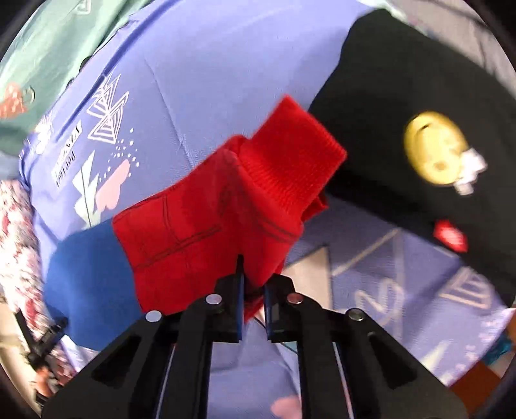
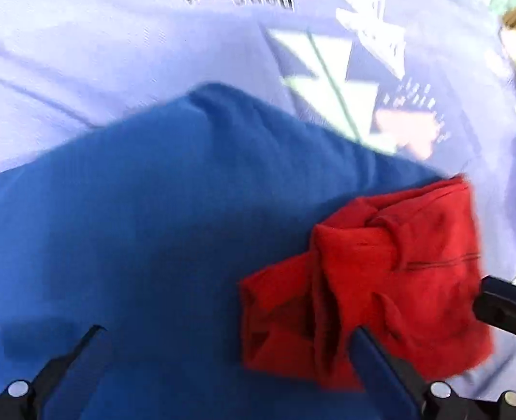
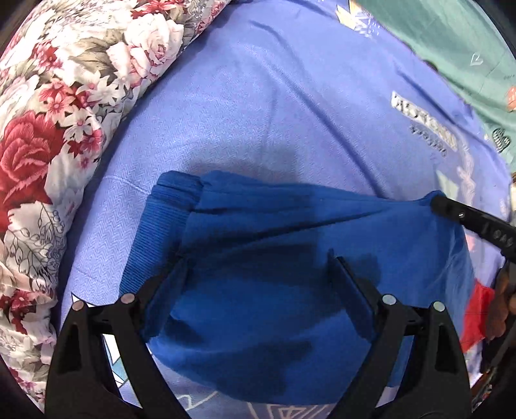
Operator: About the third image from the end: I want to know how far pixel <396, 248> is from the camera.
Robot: 13.7 centimeters or so.
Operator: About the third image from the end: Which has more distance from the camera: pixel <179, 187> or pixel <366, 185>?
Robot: It's pixel <179, 187>.
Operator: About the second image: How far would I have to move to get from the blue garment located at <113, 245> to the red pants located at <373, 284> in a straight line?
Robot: About 12.8 centimeters apart.
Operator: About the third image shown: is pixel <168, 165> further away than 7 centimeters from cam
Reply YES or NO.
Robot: YES
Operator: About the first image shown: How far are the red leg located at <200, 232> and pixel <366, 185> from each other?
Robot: Around 13.9 centimeters.
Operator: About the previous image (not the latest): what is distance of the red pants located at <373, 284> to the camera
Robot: 13.6 centimeters, roughly.
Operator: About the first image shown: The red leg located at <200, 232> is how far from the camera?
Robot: The depth is 16.1 centimeters.
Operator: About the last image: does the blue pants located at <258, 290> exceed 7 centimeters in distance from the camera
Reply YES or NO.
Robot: YES
